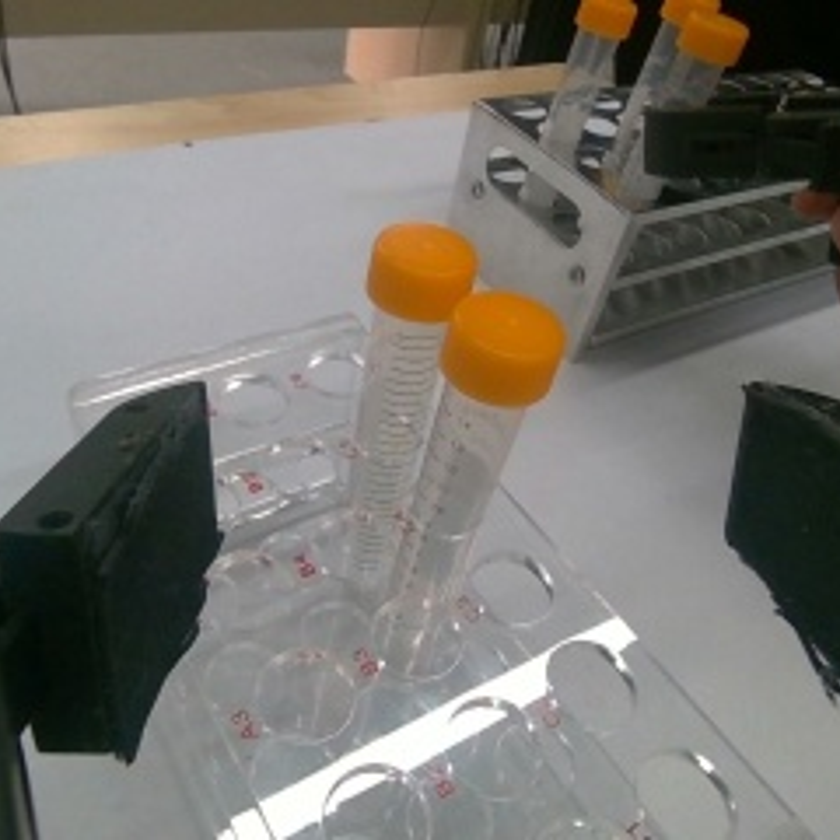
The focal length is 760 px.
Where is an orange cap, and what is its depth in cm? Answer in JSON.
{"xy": [505, 334], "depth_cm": 13.2}
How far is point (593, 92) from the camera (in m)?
0.304
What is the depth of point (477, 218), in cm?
35.7
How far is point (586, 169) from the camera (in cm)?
30.1
